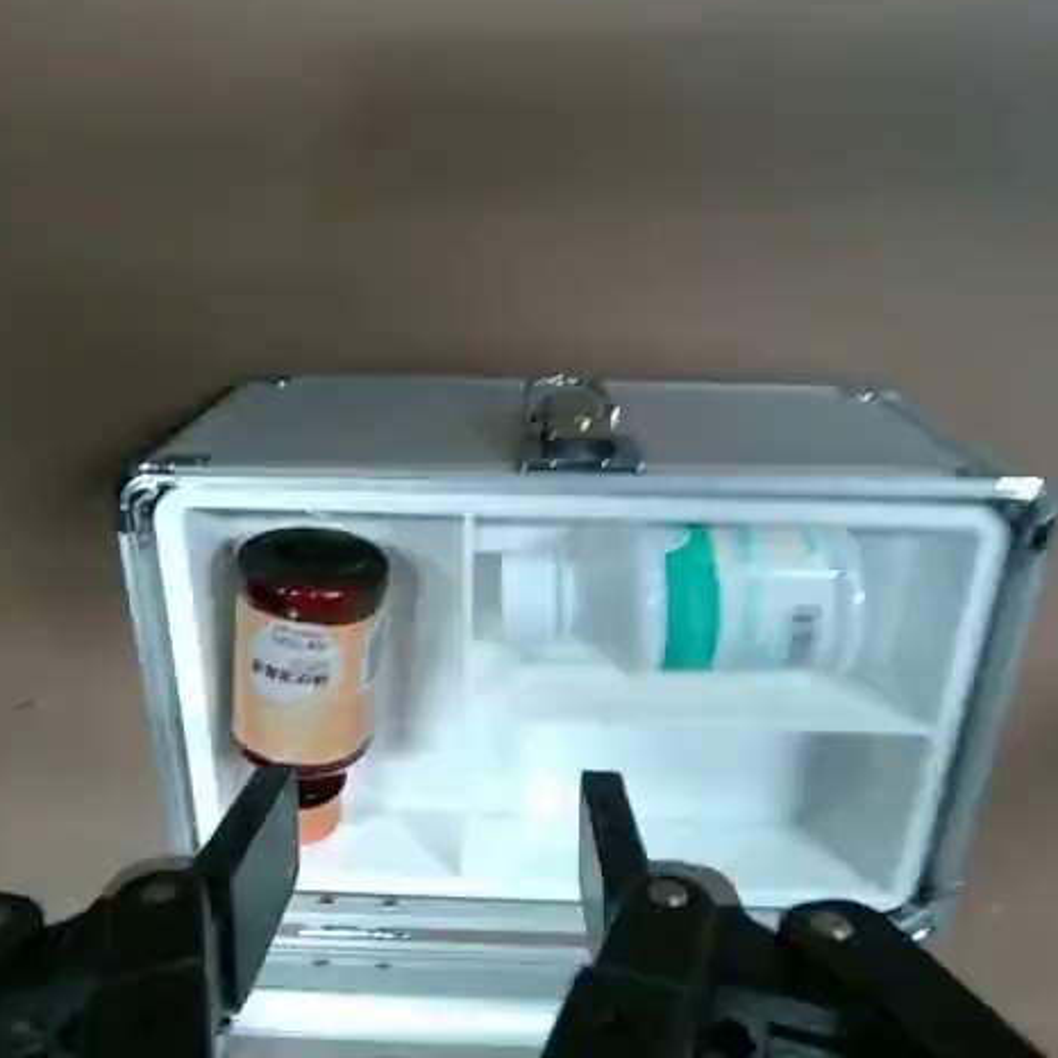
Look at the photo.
The distance separating the hydrogen peroxide seen at (707, 595) and the iodophor seen at (303, 657) is roughly 4 in.
The actual length of the hydrogen peroxide seen at (707, 595) is close to 4 in.
From the lens, the iodophor seen at (303, 657) is about 10 in away.
